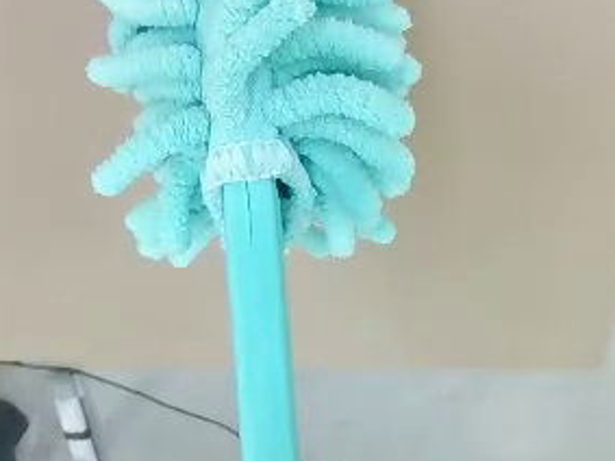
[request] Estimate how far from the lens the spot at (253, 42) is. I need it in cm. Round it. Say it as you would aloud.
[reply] thirteen centimetres
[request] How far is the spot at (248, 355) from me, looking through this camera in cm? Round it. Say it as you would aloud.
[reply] thirteen centimetres
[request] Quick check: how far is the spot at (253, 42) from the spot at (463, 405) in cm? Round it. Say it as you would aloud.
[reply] one hundred forty-nine centimetres
